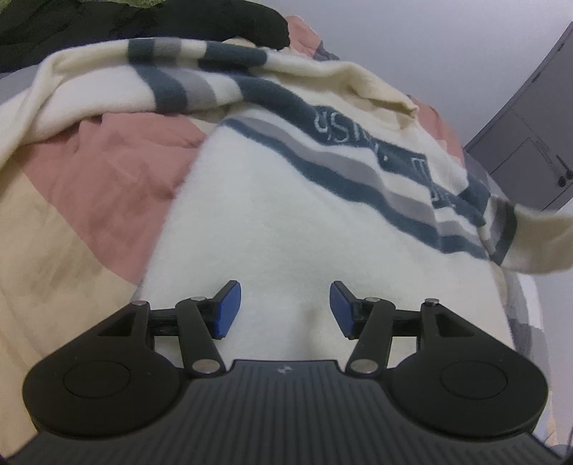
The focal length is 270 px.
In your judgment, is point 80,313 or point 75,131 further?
point 75,131

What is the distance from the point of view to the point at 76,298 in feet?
0.40

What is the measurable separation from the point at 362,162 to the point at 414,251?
122 mm

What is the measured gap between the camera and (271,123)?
0.29 metres

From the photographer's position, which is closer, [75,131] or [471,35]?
[75,131]

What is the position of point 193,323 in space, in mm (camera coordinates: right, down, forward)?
(-32, 32, 82)

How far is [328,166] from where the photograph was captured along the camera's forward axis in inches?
11.45

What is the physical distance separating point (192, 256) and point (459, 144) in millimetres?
804

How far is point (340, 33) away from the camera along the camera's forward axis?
4.207 feet

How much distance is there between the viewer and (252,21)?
43.9cm

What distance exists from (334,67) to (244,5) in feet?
0.89

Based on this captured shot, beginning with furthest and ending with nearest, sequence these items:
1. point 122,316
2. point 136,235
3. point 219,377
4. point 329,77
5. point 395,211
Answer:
point 329,77 > point 395,211 > point 136,235 > point 122,316 > point 219,377

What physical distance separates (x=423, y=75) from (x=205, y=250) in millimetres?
1815

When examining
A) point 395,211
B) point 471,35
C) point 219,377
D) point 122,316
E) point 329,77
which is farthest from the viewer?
point 471,35

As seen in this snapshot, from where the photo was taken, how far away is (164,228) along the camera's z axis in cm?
17.4

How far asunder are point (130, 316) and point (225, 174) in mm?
154

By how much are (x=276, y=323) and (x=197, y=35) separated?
19.73 inches

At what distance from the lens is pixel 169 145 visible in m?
0.23

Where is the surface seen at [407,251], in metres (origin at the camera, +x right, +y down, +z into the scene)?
(0.132, 0.024, 0.275)

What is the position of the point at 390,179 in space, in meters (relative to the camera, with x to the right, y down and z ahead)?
(0.136, -0.067, 0.332)

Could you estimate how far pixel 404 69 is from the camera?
53.85 inches

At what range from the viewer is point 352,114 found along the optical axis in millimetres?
422

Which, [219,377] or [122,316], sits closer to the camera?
[219,377]
